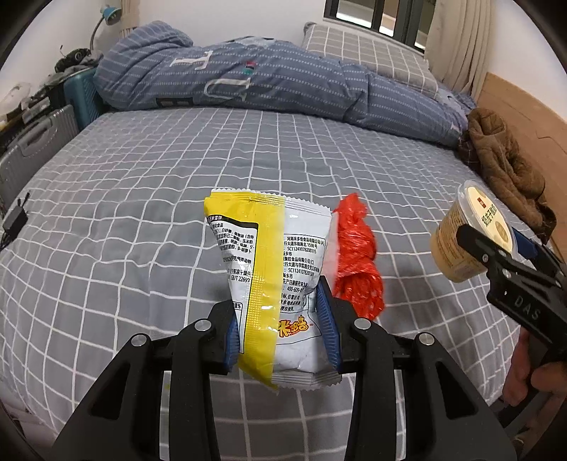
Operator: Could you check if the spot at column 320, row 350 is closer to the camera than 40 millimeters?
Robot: No
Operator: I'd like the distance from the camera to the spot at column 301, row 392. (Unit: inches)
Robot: 5.9 inches
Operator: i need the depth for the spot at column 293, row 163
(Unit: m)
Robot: 0.405 meters
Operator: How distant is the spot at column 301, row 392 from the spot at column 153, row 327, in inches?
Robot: 5.6 inches
